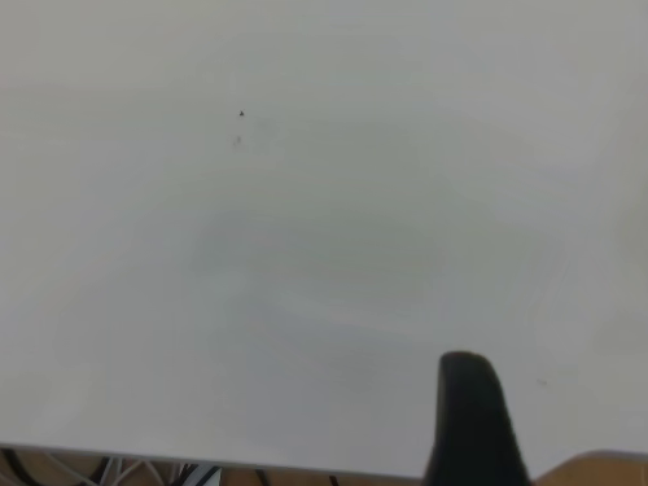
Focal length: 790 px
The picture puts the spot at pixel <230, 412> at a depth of 47.8 cm.
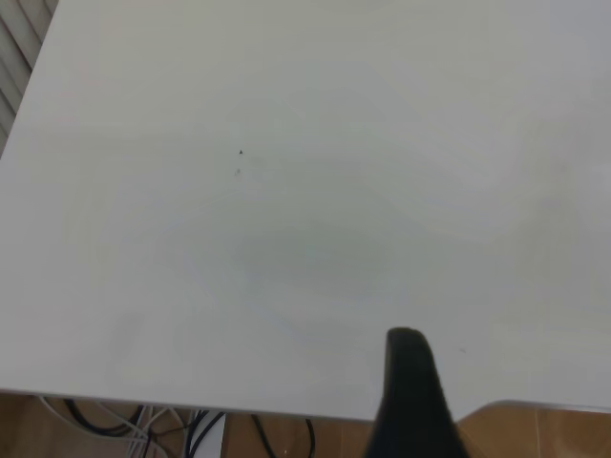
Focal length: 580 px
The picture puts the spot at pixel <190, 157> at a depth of 56.7 cm.
